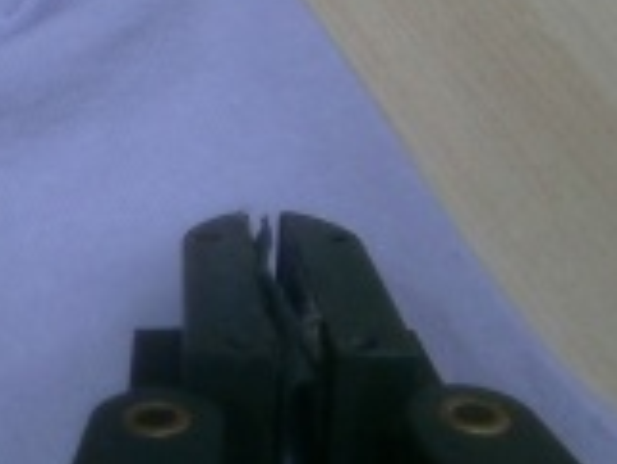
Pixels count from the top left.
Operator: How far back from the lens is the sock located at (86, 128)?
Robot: 12.4 cm.
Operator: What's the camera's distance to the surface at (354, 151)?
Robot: 12.5 cm.
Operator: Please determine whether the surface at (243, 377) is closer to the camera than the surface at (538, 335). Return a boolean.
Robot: True
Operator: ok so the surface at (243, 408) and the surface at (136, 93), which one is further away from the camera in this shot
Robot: The surface at (136, 93).
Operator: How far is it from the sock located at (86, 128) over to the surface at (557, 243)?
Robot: 7.2 cm.
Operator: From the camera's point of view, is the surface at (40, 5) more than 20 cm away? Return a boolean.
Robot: False
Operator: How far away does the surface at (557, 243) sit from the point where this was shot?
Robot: 12.8 cm.
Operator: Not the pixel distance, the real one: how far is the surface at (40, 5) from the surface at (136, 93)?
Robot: 2.3 cm.
